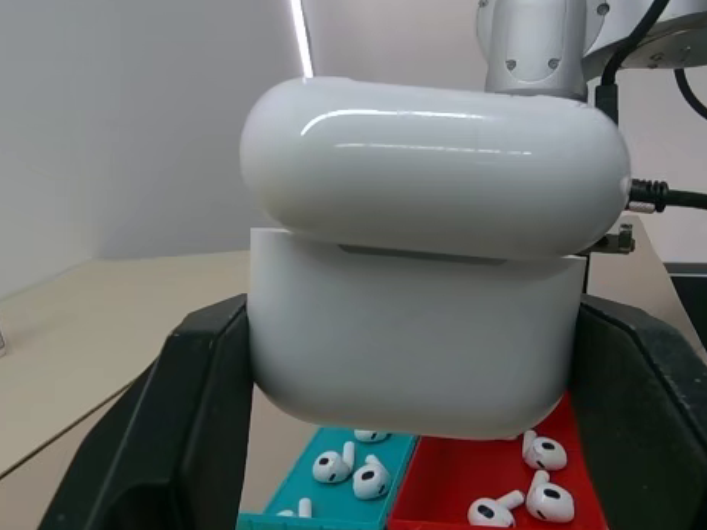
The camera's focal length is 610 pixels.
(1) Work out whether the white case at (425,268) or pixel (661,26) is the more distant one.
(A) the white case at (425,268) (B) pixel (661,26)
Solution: B
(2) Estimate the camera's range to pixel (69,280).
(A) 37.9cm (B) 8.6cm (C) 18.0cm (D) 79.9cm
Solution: D
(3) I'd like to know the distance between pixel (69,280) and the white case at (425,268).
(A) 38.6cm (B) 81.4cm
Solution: B
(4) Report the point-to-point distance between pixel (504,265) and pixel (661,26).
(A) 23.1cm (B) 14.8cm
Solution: A
